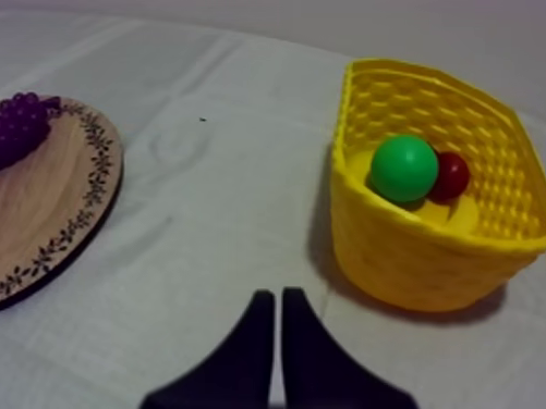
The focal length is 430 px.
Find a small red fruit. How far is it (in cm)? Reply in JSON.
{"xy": [452, 181], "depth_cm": 39.0}
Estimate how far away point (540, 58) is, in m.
0.540
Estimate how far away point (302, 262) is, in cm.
33.6
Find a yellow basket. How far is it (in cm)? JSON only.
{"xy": [426, 263], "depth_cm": 25.7}
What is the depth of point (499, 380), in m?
0.281
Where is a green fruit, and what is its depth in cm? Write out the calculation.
Position in the image: (403, 168)
Edge pixels: (371, 168), (437, 168)
Size in pixels = 437 - 371 = 66 px
True size ≈ 6.1 cm
Distance = focal length · true size / size in pixels = 430 · 6.1 / 66 = 39.7 cm
